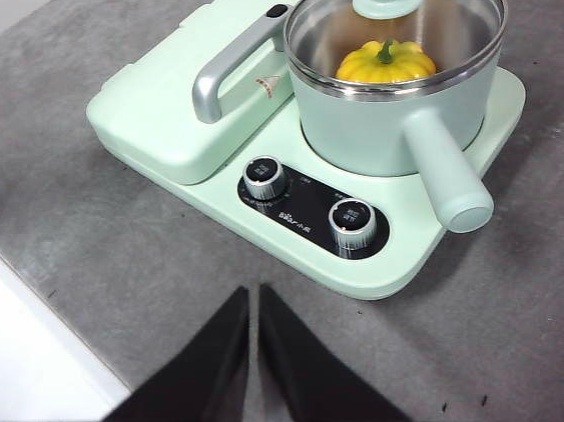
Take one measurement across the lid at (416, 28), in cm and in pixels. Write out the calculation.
Actual size ≈ 15.5 cm
Edge pixels: (286, 45), (504, 18)
Size in pixels = √((504 - 286)² + (45 - 18)²) = 220 px
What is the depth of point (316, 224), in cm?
34.8
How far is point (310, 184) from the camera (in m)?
0.37
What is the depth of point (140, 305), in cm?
40.4
